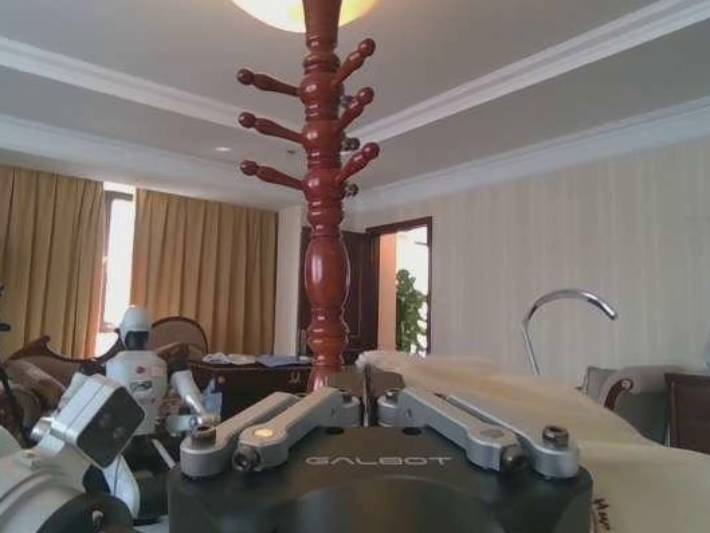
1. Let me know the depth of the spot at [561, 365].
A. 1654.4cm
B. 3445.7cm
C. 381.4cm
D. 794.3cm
C. 381.4cm
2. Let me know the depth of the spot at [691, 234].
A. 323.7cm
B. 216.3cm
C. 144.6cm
A. 323.7cm
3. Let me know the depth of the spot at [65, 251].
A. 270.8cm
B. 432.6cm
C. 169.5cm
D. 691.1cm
B. 432.6cm
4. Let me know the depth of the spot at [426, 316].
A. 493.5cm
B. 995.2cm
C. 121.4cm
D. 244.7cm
A. 493.5cm
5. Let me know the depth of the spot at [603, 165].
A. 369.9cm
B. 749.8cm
A. 369.9cm
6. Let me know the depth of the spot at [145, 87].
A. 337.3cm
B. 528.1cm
A. 337.3cm
